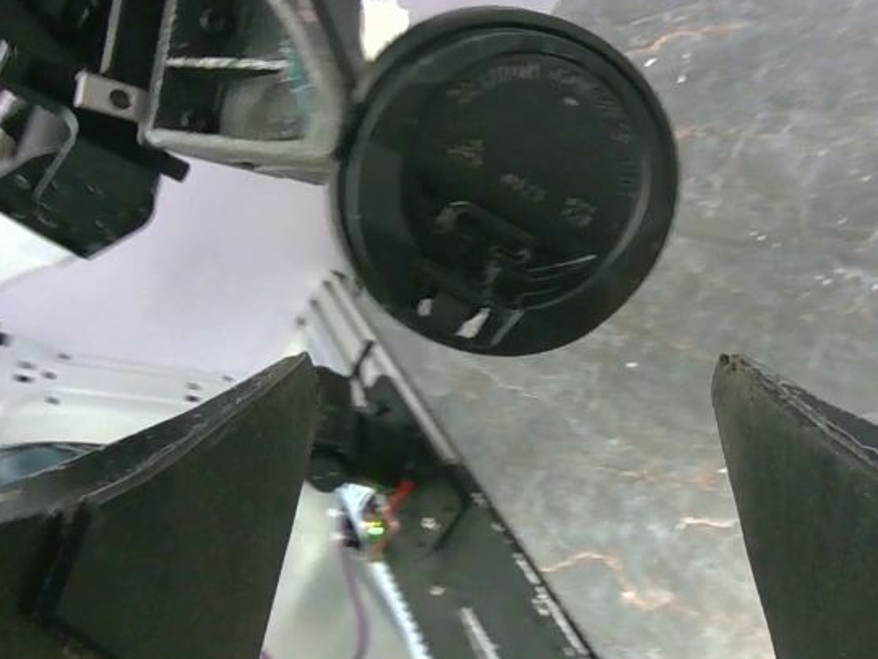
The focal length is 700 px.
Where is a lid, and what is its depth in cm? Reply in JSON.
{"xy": [505, 202], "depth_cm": 17.1}
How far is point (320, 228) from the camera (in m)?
0.85
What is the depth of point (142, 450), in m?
0.09
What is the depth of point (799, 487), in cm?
10.4
